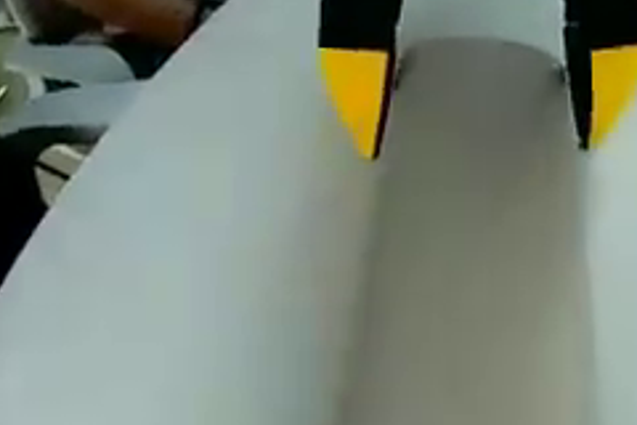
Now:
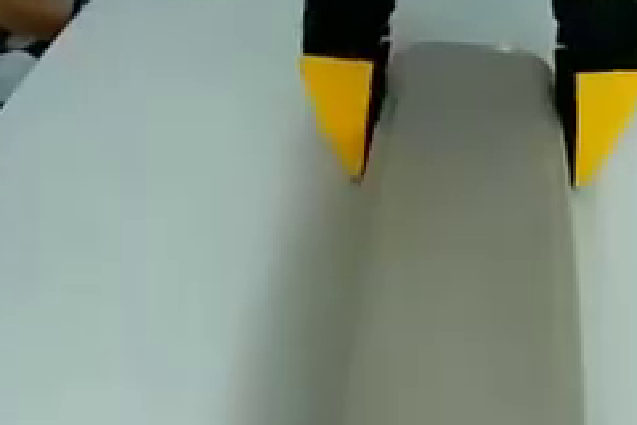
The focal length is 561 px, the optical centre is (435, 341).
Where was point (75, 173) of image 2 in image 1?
[161, 366]
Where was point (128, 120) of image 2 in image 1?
[238, 289]
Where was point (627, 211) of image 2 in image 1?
out of view
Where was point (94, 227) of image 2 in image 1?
out of view
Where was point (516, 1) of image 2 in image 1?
out of view
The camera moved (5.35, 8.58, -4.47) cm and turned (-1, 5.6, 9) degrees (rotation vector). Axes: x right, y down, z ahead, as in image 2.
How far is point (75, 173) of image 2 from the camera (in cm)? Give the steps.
In image 1: (161, 366)
Lens distortion: too large to triangulate
Depth by eye ≈ 18.5 cm
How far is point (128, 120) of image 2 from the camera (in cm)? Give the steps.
In image 1: (238, 289)
Lens distortion: too large to triangulate
Depth by eye ≈ 19.8 cm
